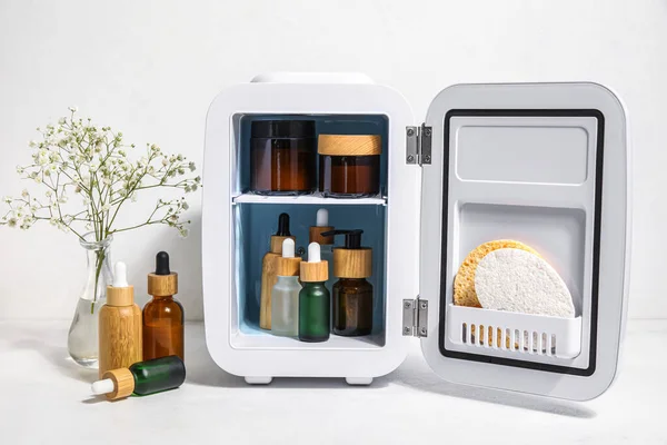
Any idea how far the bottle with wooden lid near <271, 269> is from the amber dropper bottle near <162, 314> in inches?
4.4 inches.
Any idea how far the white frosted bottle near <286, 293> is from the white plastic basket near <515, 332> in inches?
8.5 inches.
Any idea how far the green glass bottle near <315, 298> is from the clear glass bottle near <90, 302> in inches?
8.4 inches.
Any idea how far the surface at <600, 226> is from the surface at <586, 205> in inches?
0.8 inches.
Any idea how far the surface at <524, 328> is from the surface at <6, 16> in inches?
25.8 inches.
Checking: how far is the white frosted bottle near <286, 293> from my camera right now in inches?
47.0 inches.
